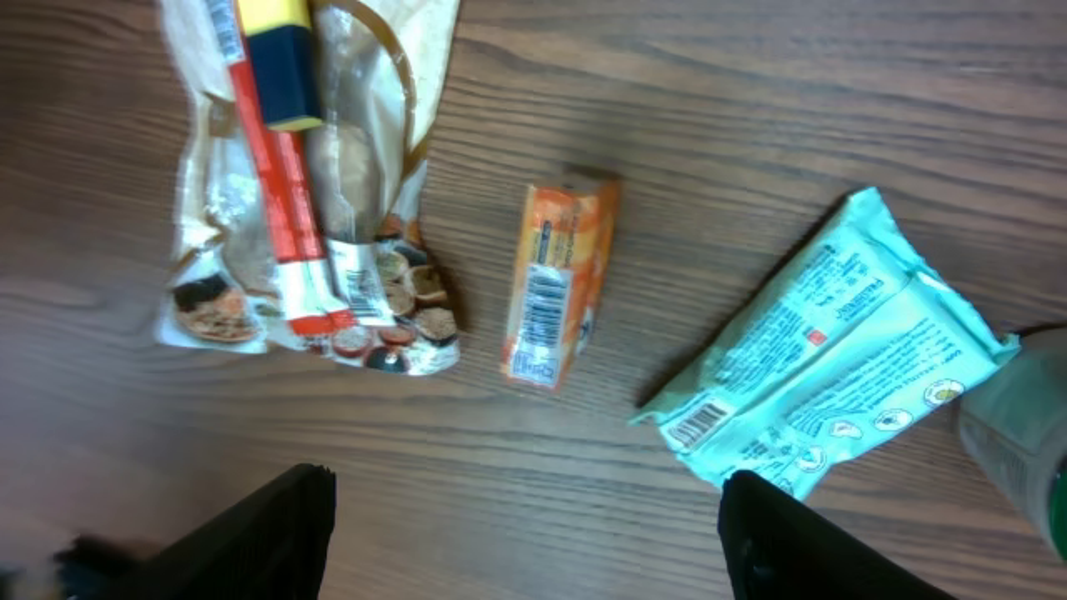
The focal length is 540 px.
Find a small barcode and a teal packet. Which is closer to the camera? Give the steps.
Small barcode: pixel (697, 424), depth ≈ 22.3 cm
Teal packet: pixel (857, 344), depth ≈ 19.1 cm
Comparison: 19.1 < 22.3
Closer to the camera: teal packet
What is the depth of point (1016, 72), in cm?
17.8
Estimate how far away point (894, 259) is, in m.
0.183
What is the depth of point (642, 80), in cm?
20.9
